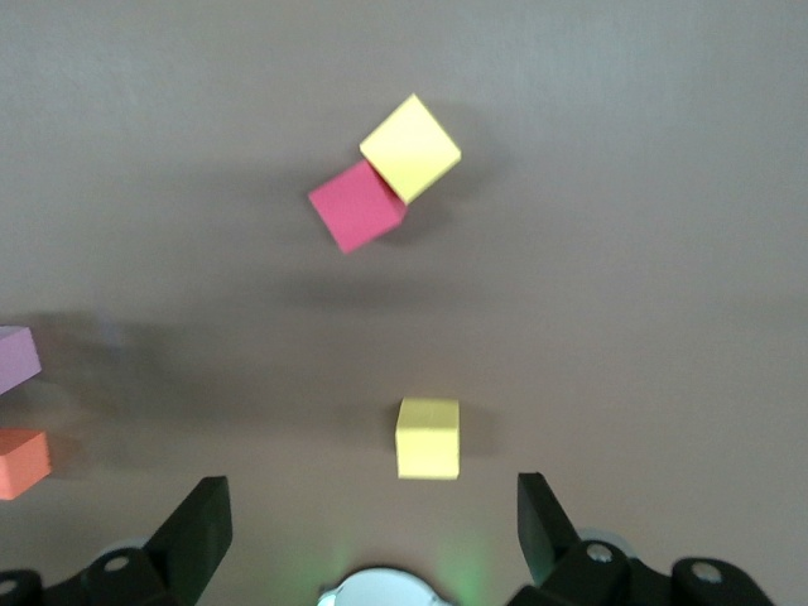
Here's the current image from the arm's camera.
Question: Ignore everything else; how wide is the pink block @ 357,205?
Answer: 0.064 m

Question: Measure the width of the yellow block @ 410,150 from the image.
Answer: 0.060 m

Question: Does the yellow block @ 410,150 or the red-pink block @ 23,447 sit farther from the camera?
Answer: the red-pink block

